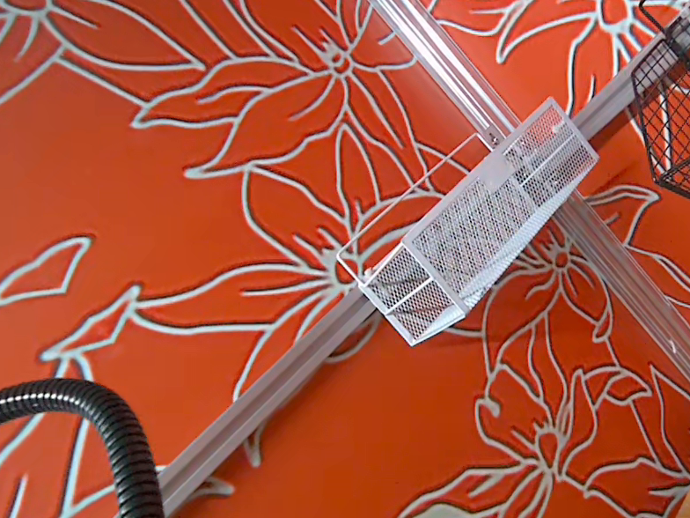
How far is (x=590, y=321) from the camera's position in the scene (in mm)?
720

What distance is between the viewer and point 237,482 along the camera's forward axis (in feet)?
1.897

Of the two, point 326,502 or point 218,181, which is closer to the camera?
point 326,502

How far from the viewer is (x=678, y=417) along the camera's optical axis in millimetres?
705

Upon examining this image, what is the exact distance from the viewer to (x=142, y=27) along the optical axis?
2.298 ft

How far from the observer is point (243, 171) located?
67.7 cm

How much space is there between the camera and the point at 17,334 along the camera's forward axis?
0.584 metres

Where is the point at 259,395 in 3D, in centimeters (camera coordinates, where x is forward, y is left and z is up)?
(58.4, 7.1, -11.9)

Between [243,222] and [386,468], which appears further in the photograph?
[243,222]

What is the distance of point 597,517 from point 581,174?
0.376m

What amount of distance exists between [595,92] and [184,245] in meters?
0.458

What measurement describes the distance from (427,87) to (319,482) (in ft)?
1.526

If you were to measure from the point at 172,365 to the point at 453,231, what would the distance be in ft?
0.928

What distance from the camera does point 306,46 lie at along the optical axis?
0.744 meters

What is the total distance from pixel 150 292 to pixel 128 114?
173 millimetres

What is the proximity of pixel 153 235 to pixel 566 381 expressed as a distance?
0.474m

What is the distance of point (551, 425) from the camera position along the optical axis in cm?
66.3

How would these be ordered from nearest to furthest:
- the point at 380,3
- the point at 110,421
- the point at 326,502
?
the point at 110,421, the point at 326,502, the point at 380,3

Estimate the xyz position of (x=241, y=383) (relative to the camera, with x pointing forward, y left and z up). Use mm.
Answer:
(608, 89, -112)

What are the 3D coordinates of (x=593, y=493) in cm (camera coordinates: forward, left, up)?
(64.6, -29.3, -26.2)

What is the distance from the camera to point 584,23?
59.3cm

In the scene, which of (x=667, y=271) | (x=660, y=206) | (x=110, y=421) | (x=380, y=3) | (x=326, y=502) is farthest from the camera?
(x=380, y=3)

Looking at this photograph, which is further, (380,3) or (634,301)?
(380,3)
